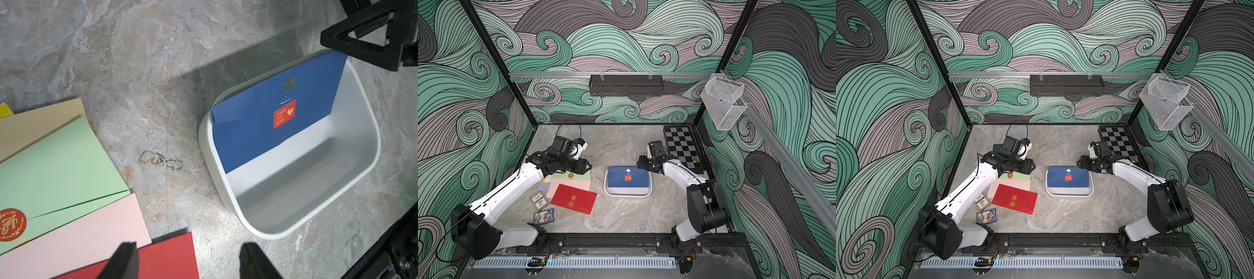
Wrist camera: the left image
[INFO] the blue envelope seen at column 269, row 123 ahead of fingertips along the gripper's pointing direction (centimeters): 18
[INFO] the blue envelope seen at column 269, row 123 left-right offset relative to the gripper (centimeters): right: 10
